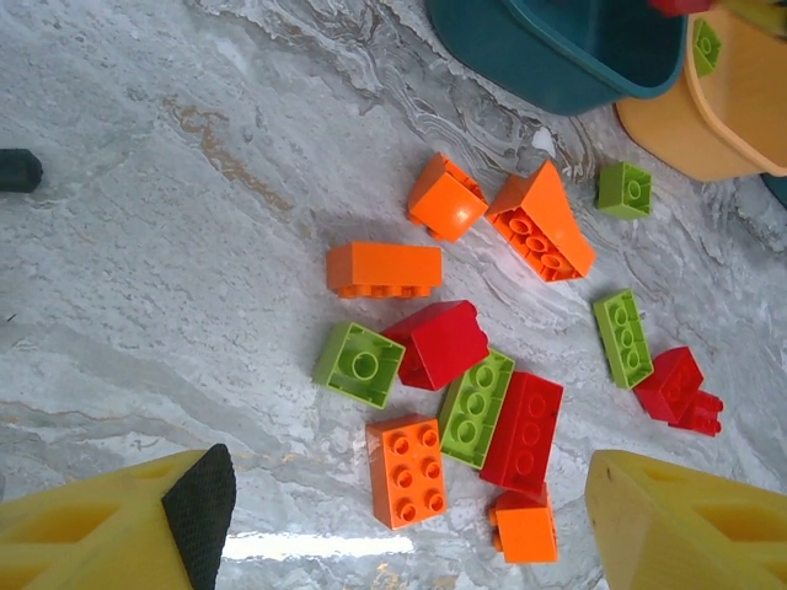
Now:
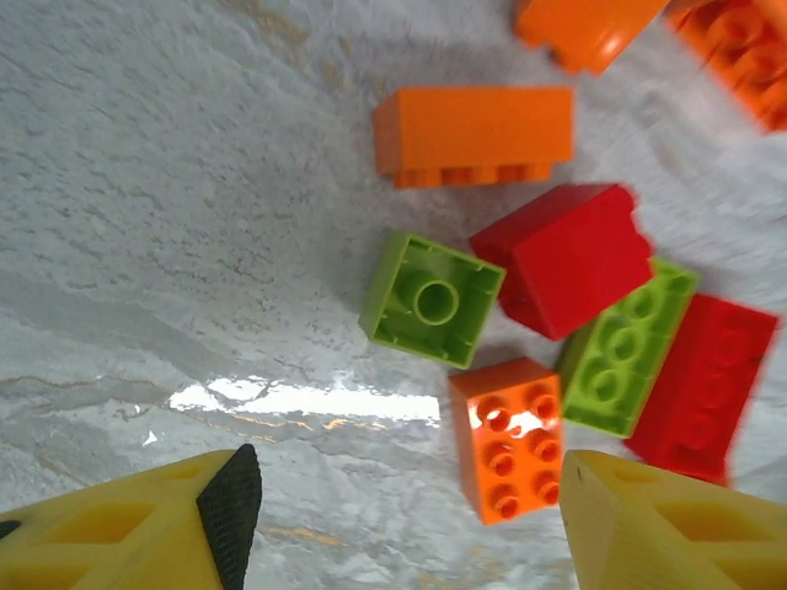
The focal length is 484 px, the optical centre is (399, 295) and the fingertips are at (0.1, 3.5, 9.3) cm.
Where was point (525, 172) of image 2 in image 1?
[415, 291]
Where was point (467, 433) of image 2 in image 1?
[380, 461]
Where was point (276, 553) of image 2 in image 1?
[235, 568]
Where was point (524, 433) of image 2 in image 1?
[418, 457]
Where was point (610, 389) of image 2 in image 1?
[468, 435]
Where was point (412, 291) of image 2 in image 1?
[351, 357]
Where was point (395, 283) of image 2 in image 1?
[343, 350]
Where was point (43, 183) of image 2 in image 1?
[118, 278]
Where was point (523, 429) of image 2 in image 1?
[417, 455]
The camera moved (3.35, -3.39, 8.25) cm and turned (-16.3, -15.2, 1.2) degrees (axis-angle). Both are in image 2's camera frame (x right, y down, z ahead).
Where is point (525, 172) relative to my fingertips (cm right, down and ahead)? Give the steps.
Match in image 1: (415, 291)
Lens distortion: small
Without the rotation = (415, 291) rotated by (16.3, 15.2, -1.2) degrees = (551, 143)
Shift in y = 143 - 172 = -29 px
Pixels from centre = 143 - 295 = -152 px
Depth = (focal length × move down - pixels from centre × move ahead) / shift = (484 × (-3.39) - (-152) × 8.25) / (-29) = (-1640.76 - (-1254)) / (-29) = -386.76 / (-29) = 13.3 cm
Right of the camera = (x - centre x) × depth / focal length = (525 - 399) × 13.3 / 484 = 3.5 cm
Down from the camera = (y - centre y) × depth / focal length = (172 - 295) × 13.3 / 484 = -3.4 cm
Offset = (right, down, depth) - fingertips = (3.5, -3.4, 13.3) - (0.1, 3.5, 9.3) = (3.4, -6.9, 4.0) cm
Would closing now pinch that exact spot? no
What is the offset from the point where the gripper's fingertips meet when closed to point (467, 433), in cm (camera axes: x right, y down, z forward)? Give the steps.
Match in image 1: (380, 461)
Lens distortion: small
Without the rotation = (380, 461) rotated by (16.3, 15.2, -1.2) degrees = (511, 318)
Shift in y = 318 - 433 = -115 px
Pixels from centre = 318 - 295 = 23 px
Depth = (focal length × move down - pixels from centre × move ahead) / shift = (484 × (-3.39) - 23 × 8.25) / (-115) = (-1640.76 - 189.75) / (-115) = -1830.51 / (-115) = 15.9 cm
Right of the camera = (x - centre x) × depth / focal length = (467 - 399) × 15.9 / 484 = 2.2 cm
Down from the camera = (y - centre y) × depth / focal length = (433 - 295) × 15.9 / 484 = 4.5 cm
Offset = (right, down, depth) - fingertips = (2.2, 4.5, 15.9) - (0.1, 3.5, 9.3) = (2.1, 1.0, 6.6) cm
Would closing now pinch that exact spot? no
